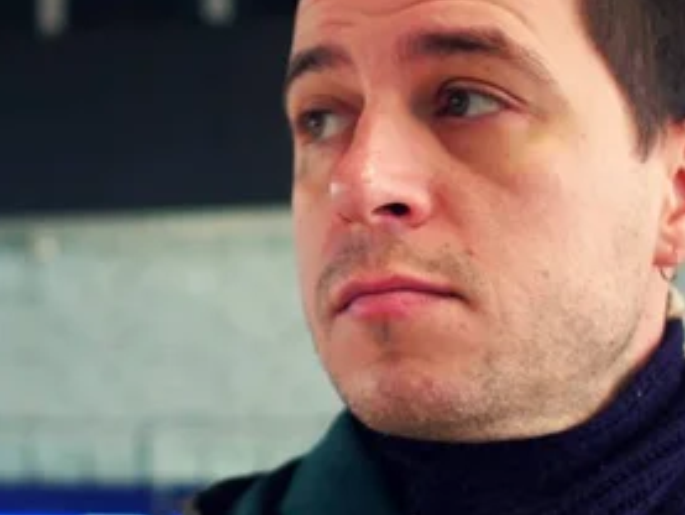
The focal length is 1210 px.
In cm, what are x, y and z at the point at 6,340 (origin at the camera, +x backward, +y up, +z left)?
(-783, -55, 222)

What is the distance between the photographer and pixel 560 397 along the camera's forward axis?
1080 mm

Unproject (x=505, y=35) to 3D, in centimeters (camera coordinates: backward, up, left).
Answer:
(-106, 19, -14)

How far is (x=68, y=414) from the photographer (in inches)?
303

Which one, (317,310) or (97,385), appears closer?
(317,310)

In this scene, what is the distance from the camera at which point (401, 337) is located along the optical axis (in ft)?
3.32

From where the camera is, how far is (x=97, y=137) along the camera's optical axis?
6.84 meters

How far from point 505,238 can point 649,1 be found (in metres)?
0.29

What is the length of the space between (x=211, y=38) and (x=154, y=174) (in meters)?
0.82

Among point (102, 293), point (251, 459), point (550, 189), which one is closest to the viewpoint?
point (550, 189)

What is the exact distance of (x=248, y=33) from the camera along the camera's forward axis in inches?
265

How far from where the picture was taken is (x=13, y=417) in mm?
7625

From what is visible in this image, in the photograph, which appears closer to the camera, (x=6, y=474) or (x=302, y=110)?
(x=302, y=110)

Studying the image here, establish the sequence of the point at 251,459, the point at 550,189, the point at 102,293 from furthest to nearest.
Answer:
the point at 102,293
the point at 251,459
the point at 550,189

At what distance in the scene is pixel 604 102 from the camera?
3.60 feet

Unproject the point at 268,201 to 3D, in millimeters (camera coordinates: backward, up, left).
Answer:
(-6711, 307, 410)

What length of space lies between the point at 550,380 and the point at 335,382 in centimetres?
18

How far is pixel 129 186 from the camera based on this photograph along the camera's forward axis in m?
6.85

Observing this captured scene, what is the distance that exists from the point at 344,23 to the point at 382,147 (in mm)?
131

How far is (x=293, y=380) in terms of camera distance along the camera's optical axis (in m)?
7.68

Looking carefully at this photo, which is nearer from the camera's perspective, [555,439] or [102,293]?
[555,439]

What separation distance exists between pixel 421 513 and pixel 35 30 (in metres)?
6.44

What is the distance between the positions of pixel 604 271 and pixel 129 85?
5989mm
